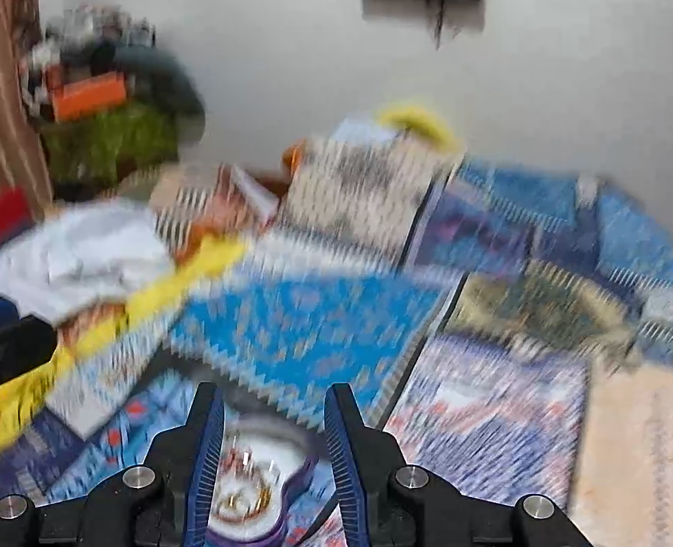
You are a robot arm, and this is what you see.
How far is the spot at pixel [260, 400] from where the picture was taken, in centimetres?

Somewhere near 34 centimetres.

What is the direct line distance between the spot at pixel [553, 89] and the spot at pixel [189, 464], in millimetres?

Roughly 1538 millimetres.

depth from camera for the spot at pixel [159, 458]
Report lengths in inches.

Close to 3 inches.

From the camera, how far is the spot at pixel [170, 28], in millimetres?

It's roughly 1494 millimetres from the lens.

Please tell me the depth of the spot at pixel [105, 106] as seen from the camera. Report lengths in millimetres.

Depth: 1300 millimetres.

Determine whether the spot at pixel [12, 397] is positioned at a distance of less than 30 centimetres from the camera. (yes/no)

No

